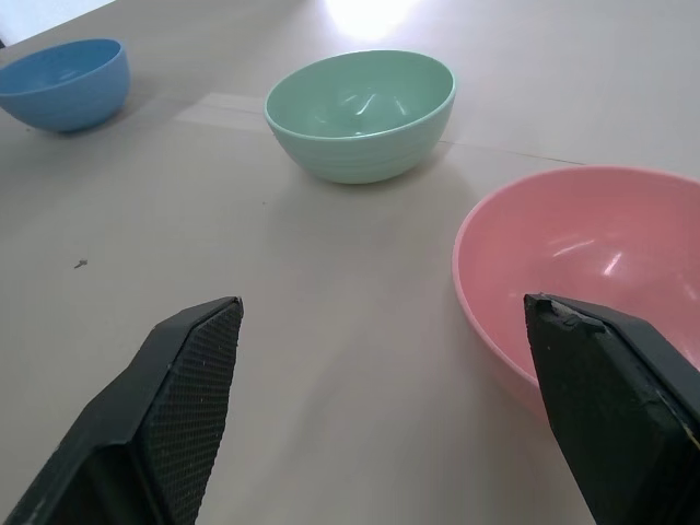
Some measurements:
Pushing the pink bowl seen at (606, 235) from its right side in the image, would it travel toward the middle or the edge of the photo?
The middle

If the image were mistakenly rotated 180 degrees, which side of centre would the pink bowl seen at (606, 235) land on, right or left?
Left

